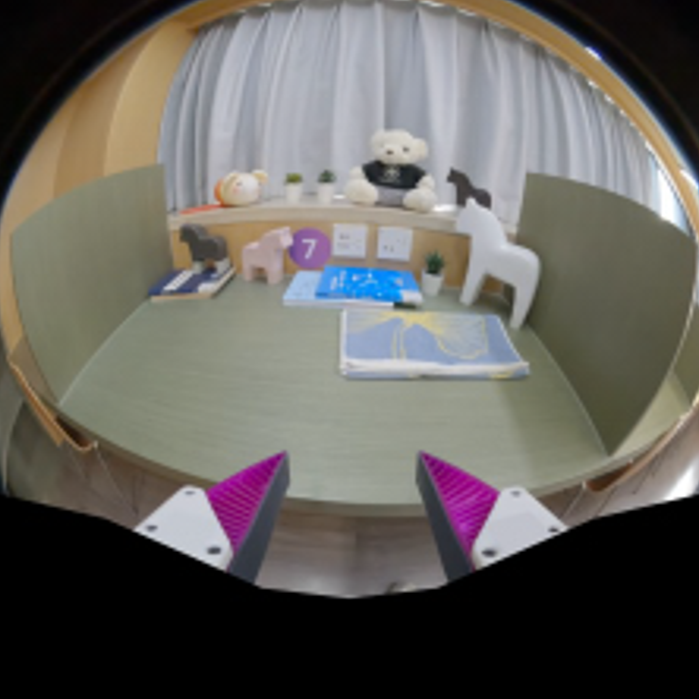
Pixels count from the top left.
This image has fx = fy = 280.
Is the surface at (499, 190) less than 200 cm out from the lens?
A: No
B: Yes
B
depth from camera for the surface at (392, 442)
A: 33 cm
B: 67 cm
C: 134 cm
A
Which one is more in the foreground, the surface at (149, 316) or the surface at (562, 369)?
A: the surface at (562, 369)
B: the surface at (149, 316)
A
